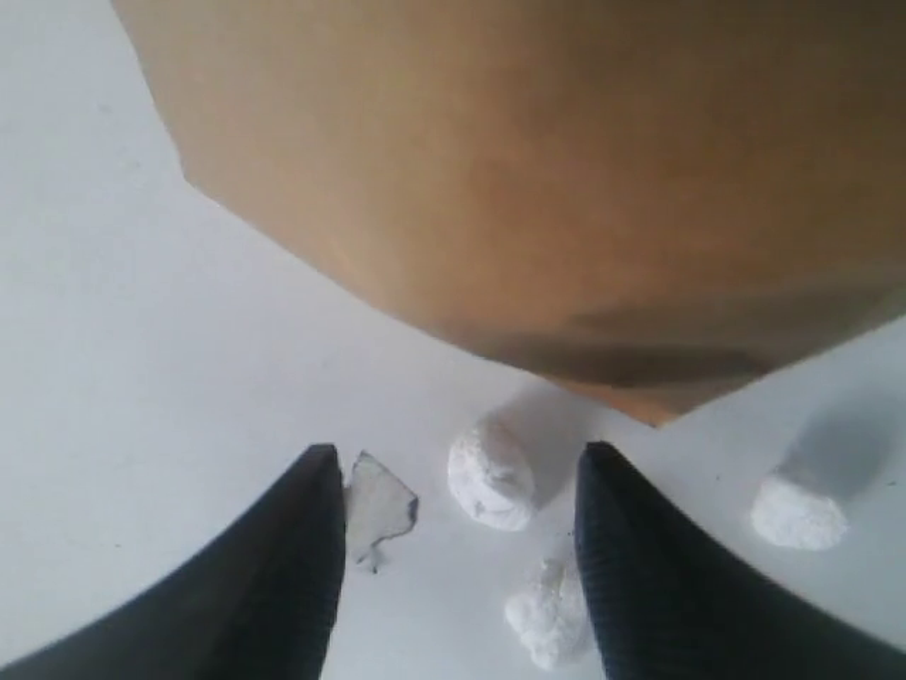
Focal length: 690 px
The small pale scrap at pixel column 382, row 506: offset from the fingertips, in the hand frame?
left 1.8 cm / down 3.3 cm / forward 4.2 cm
